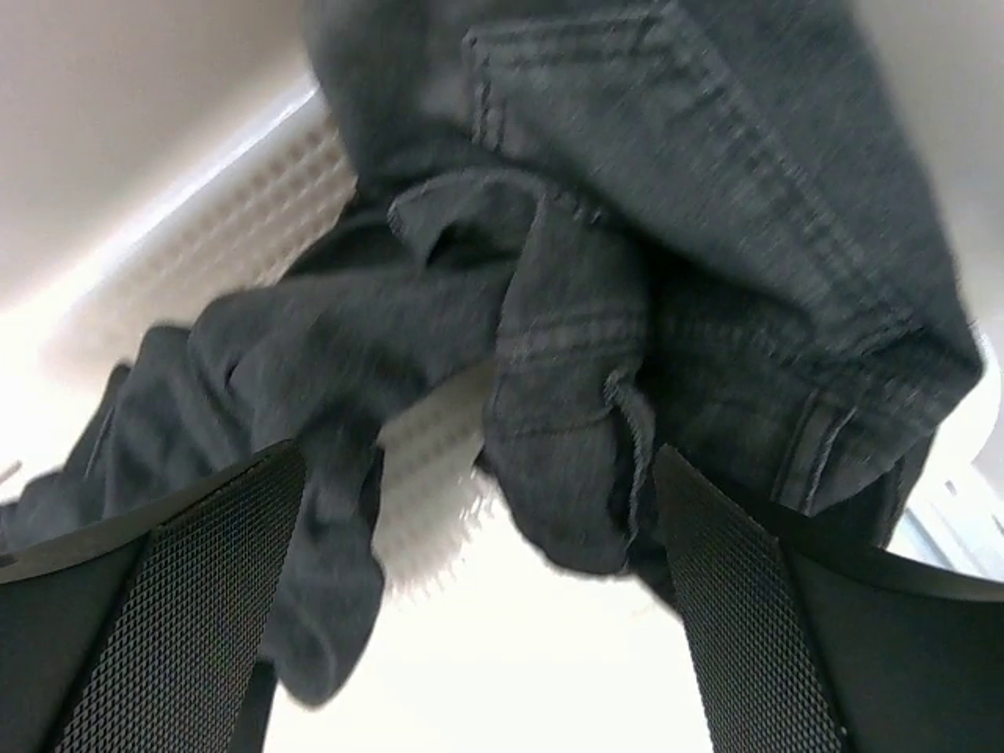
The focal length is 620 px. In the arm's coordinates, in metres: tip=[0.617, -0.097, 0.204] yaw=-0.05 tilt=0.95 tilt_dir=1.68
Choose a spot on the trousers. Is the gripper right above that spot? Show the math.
Trousers: pixel (656, 207)
Where the gripper would land: (504, 447)
Offset right in the image ≈ 0.043 m
Offset up in the image ≈ 0.062 m
Image right, in the arm's axes = (cos(yaw), sin(yaw)) = (cos(-0.05), sin(-0.05)) = (0.999, -0.050)
Image up, in the arm's axes = (-sin(yaw), cos(yaw)) = (0.050, 0.999)
Move = offset right * image right + offset up * image up = 0.043 * (0.999, -0.050) + 0.062 * (0.050, 0.999) = (0.046, 0.060) m
New position = tip + move = (0.617, -0.097) + (0.046, 0.060) = (0.663, -0.037) m
Distance to move = sqrt(0.046^2 + 0.060^2) = 0.076 m
Lined up (within 0.02 m)? 0.076 >= 0.02, so no
